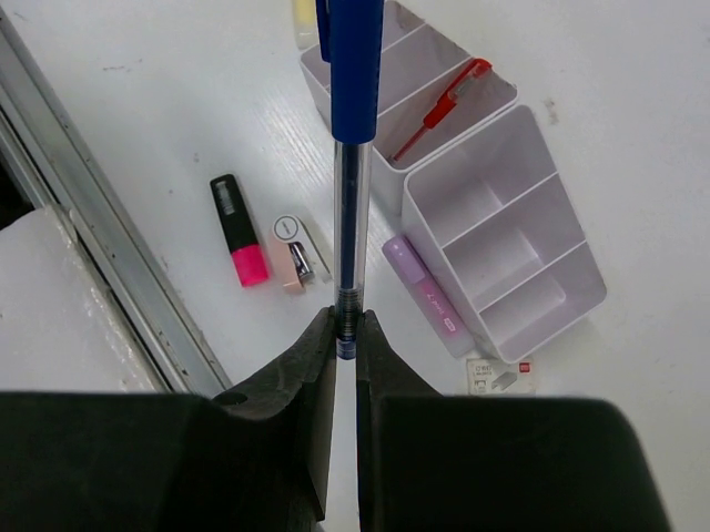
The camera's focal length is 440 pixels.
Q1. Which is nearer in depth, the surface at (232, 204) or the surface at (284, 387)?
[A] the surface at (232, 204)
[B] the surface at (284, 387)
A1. B

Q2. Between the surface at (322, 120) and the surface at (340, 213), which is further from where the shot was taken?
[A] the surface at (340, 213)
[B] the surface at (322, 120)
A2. B

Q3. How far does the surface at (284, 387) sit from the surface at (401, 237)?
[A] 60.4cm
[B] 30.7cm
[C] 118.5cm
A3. B

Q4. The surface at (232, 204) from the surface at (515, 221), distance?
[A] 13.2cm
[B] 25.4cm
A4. B

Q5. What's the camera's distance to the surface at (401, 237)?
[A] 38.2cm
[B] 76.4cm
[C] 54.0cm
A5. A

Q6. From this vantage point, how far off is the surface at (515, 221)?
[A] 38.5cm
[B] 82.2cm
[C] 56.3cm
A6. A

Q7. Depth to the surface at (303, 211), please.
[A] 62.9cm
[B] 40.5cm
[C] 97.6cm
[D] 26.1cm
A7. B

